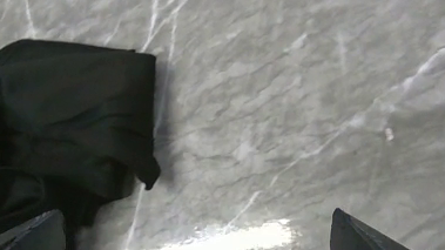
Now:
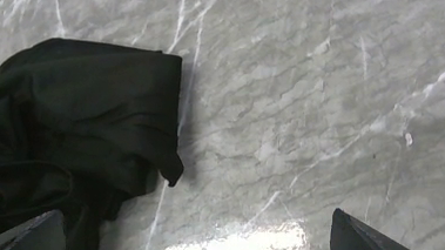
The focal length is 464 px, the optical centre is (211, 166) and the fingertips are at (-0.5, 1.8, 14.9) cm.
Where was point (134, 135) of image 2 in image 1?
[108, 137]
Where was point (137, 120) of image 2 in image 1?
[111, 122]
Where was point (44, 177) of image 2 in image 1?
[15, 184]
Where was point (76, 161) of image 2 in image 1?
[49, 166]
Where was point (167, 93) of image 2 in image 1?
[141, 93]
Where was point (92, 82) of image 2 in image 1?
[63, 84]
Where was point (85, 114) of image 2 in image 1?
[57, 117]
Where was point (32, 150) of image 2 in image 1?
[2, 156]
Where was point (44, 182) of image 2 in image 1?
[15, 189]
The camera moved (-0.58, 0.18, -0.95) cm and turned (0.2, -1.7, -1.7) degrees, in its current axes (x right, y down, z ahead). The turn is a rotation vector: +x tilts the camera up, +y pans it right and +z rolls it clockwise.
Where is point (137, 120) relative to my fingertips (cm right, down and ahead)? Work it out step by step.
Same point in image 1: (111, 122)
Lens distortion: small, but there's too little parallax to triangulate reliably
Depth by eye ≈ 30.7 cm
Right of the camera = (x − centre x) × depth ÷ focal length = (137 − 211) × 30.7 ÷ 464 = -4.9 cm
Down from the camera = (y − centre y) × depth ÷ focal length = (120 − 166) × 30.7 ÷ 464 = -3.0 cm
From the fingertips = (right, down, depth) − fingertips = (-4.9, -3.0, 30.7) − (-0.5, 1.8, 14.9) = (-4.4, -4.8, 15.8) cm
Between the fingers? no
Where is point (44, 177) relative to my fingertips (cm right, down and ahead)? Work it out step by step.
Same point in image 1: (15, 184)
Lens distortion: small
Without the rotation = (15, 184) rotated by (-0.2, 1.7, 1.7) degrees = (31, 180)
Parallax in x = 31 − 44 = -13 px
Pixels from centre = 31 − 211 = -180 px
Depth = (focal length × move right − pixels from centre × move ahead) ÷ parallax = (464 × (-0.58) − (-180) × (-0.95)) ÷ (-13) = (-269.12 − 171) ÷ (-13) = -440.12 ÷ (-13) = 33.9 cm
Right of the camera = (x − centre x) × depth ÷ focal length = (44 − 211) × 33.9 ÷ 464 = -12.2 cm
Down from the camera = (y − centre y) × depth ÷ focal length = (177 − 166) × 33.9 ÷ 464 = 0.8 cm
From the fingertips = (right, down, depth) − fingertips = (-12.2, 0.8, 33.9) − (-0.5, 1.8, 14.9) = (-11.7, -1.0, 19.0) cm
Between the fingers? no
